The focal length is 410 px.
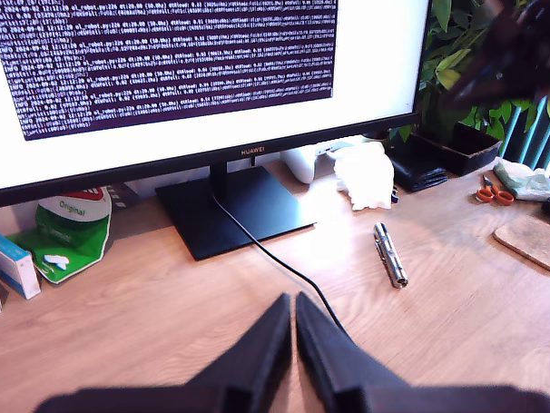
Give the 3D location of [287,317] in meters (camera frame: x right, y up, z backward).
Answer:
(0.003, -0.031, -0.112)

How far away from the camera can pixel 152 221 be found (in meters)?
0.585

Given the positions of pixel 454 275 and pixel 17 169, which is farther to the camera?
pixel 454 275

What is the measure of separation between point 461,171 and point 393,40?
0.957 feet

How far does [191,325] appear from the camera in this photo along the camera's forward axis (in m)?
0.428

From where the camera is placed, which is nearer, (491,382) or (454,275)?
(491,382)

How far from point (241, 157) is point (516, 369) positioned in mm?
375

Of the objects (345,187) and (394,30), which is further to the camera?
(345,187)

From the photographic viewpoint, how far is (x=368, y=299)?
18.36 inches

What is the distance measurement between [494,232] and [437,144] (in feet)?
0.720

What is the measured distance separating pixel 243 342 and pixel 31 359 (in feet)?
1.255

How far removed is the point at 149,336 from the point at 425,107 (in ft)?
1.846

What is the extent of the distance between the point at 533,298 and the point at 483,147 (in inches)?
14.97

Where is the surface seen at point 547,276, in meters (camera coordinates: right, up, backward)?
(0.345, -0.089, -0.513)

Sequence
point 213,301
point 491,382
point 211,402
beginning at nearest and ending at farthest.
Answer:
point 211,402 → point 491,382 → point 213,301

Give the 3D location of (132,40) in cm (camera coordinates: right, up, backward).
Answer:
(-13.5, 15.7, -39.8)

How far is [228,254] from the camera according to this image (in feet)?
1.732

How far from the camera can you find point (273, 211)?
1.979 feet

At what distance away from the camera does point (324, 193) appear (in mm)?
665

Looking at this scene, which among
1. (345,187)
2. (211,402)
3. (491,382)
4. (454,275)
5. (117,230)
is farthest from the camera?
(345,187)

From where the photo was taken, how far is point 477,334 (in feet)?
1.416

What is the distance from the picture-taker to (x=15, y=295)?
1.497ft

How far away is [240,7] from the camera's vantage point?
1.425 feet
